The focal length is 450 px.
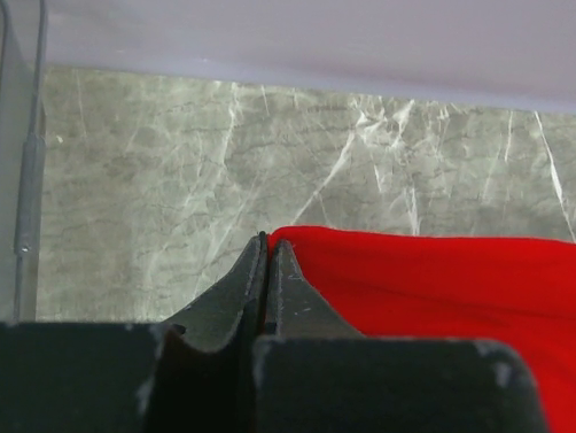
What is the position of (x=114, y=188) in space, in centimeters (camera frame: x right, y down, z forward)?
(-8.8, -1.4, 22.7)

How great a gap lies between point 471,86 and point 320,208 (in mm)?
124

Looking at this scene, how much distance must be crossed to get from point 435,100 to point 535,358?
6.06 inches

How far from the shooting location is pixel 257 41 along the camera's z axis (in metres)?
0.23

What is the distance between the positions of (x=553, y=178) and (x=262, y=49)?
194 millimetres

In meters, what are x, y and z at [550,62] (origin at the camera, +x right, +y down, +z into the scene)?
(0.147, -0.086, 0.245)

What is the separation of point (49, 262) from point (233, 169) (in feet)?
0.33

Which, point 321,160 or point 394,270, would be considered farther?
point 321,160

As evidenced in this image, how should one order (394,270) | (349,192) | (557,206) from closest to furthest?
(394,270) < (349,192) < (557,206)

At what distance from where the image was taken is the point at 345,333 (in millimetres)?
78

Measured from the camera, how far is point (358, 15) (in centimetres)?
21.1

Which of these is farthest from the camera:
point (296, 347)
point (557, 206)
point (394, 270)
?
point (557, 206)

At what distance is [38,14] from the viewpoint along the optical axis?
0.15 meters

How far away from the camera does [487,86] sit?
0.27 meters

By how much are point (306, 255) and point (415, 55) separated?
0.13m

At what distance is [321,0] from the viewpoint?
0.20 metres

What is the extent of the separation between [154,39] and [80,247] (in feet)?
0.37

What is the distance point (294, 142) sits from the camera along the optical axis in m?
0.25

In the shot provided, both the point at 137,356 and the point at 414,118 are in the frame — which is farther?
the point at 414,118

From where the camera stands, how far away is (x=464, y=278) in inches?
8.64

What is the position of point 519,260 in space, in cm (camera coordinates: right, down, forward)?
(11.5, 2.2, 22.2)

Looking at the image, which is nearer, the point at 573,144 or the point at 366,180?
the point at 366,180

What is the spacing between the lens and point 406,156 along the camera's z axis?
26.0cm
